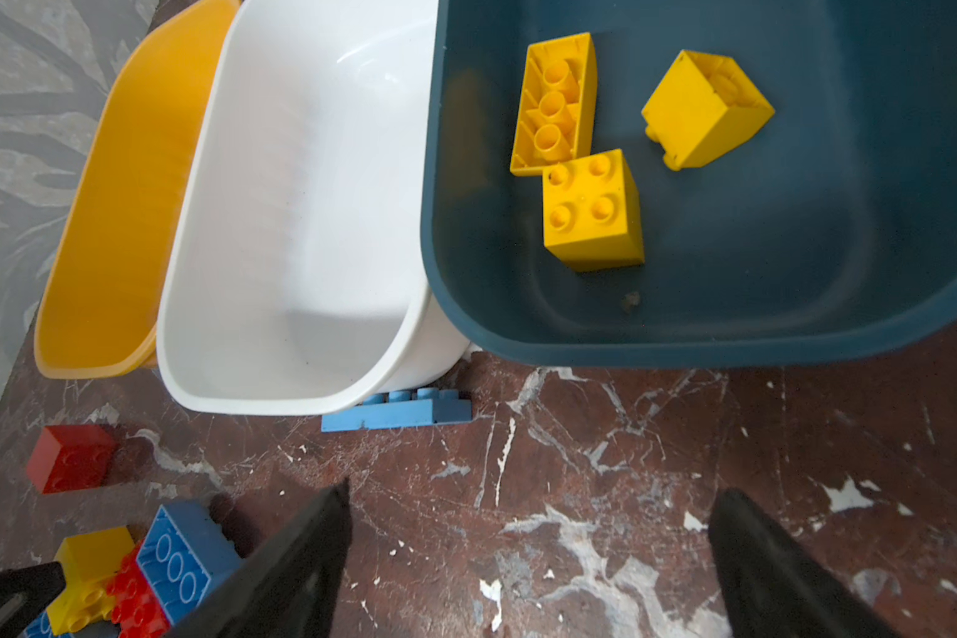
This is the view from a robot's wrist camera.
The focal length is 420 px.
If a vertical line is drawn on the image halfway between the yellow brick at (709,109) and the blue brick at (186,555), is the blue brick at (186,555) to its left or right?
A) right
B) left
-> B
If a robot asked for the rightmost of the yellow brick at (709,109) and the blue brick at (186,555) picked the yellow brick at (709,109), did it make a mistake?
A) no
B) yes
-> A
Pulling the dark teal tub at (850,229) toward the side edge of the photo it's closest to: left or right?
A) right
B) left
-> A
